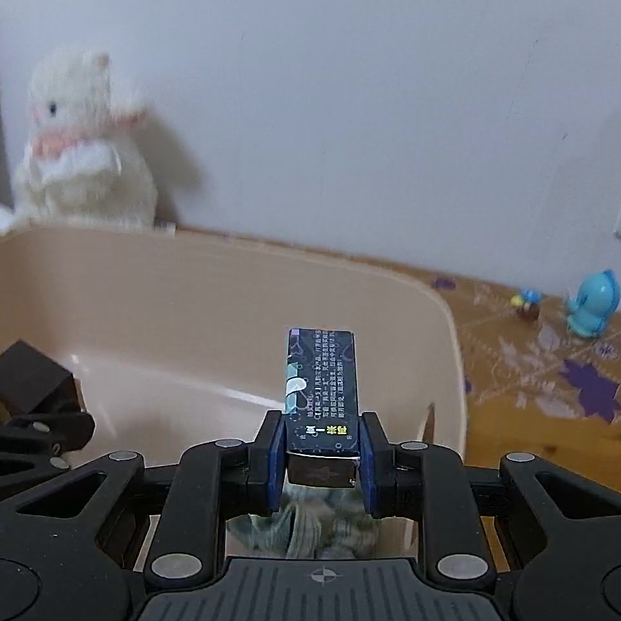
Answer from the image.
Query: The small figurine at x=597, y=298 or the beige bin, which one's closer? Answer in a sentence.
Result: In the depth comparison of the beige bin and the small figurine at x=597, y=298, the closer one is the beige bin.
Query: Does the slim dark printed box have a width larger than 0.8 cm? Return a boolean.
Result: true
